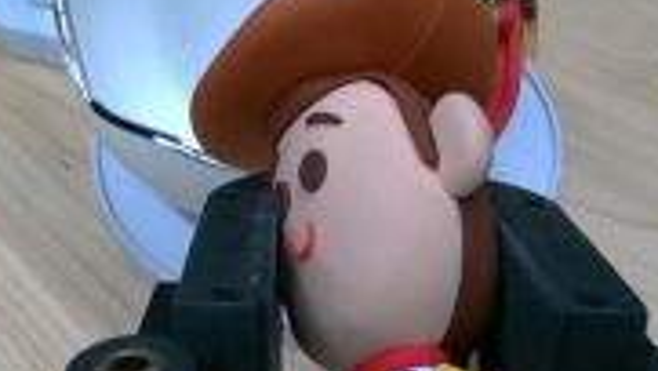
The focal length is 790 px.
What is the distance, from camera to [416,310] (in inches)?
3.39

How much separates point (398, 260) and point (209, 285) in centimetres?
2.1

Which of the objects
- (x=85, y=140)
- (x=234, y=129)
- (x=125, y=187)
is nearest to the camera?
(x=234, y=129)

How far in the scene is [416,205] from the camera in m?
0.089

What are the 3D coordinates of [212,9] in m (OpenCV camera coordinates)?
(-0.038, -0.058, 0.262)

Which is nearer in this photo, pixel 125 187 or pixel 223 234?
pixel 223 234

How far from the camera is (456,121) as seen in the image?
9.3cm

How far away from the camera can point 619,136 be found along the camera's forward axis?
303mm

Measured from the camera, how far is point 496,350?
0.091 m

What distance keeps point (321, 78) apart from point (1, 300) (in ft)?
0.632

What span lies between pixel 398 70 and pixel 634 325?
0.047 meters

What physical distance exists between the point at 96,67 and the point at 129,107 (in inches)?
0.59

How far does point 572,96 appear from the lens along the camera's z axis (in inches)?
12.48

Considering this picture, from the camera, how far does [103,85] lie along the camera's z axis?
227 millimetres

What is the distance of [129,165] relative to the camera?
8.83 inches

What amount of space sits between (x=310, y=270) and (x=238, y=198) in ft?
0.056

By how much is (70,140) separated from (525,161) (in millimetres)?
171

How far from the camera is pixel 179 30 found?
0.258m

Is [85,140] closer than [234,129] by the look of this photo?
No

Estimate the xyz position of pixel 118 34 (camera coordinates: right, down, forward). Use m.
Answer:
(-0.066, -0.047, 0.248)

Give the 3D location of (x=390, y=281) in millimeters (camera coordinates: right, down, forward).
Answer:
(7, 11, 87)

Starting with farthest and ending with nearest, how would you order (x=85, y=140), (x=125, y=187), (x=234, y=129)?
(x=85, y=140), (x=125, y=187), (x=234, y=129)
